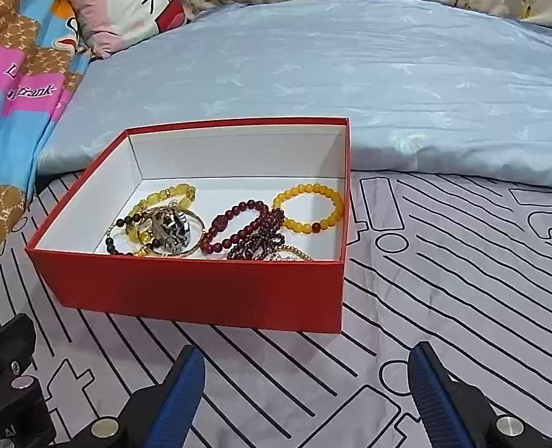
Question: The spot at pixel (x=246, y=30) from the spot at pixel (x=120, y=282), distance? (in centimetres) A rough figure will do. Answer in JSON.
Answer: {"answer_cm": 75}

Question: Quick one: depth of the spot at pixel (x=311, y=51)? (in centimetres) A rough figure will do. Answer in JSON.
Answer: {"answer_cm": 62}

Question: If I'm looking through this camera, how far away is the spot at pixel (x=529, y=296)? (in centimetres) A rough figure will do. Answer in JSON.
Answer: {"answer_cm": 24}

